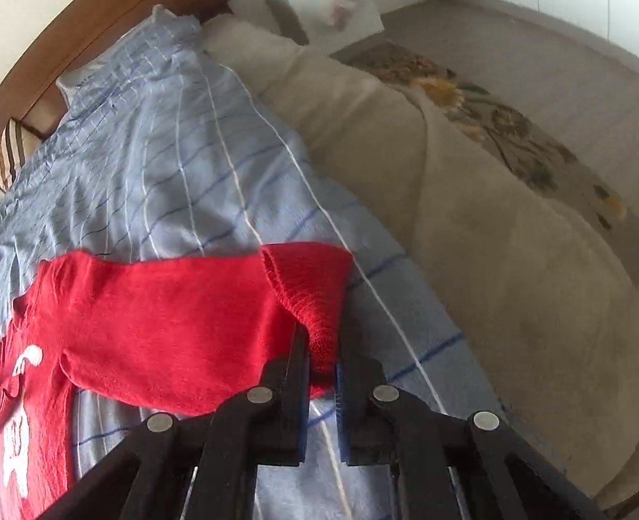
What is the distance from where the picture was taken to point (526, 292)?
16.7 cm

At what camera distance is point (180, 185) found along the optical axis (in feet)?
0.921

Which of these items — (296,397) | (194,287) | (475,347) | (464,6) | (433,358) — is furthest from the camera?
(464,6)

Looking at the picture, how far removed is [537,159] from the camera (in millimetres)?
822

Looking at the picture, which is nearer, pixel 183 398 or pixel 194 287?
pixel 183 398

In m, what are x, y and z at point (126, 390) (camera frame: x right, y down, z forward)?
(-0.145, 0.100, 0.197)

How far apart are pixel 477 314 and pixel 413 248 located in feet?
0.201

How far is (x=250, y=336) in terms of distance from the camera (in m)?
0.182

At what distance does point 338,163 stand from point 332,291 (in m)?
0.172

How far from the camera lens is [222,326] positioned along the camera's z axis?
0.626 feet

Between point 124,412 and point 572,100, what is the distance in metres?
1.509

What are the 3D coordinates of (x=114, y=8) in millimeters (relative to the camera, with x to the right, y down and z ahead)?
(-1006, -1205, 959)

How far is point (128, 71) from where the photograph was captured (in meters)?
0.931

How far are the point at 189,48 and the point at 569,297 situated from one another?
3.320 ft

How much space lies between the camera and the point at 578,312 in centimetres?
14.8

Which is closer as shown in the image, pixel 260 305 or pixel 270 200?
pixel 260 305

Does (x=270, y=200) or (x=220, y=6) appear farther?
(x=220, y=6)

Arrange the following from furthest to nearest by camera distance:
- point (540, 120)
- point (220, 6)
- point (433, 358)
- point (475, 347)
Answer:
point (220, 6), point (540, 120), point (475, 347), point (433, 358)

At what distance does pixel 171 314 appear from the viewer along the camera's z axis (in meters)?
0.215

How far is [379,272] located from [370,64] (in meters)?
1.586

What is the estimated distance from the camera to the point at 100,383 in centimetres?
21.1

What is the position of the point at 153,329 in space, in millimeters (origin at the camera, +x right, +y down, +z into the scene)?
(-125, 54, 217)

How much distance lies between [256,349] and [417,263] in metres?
0.113
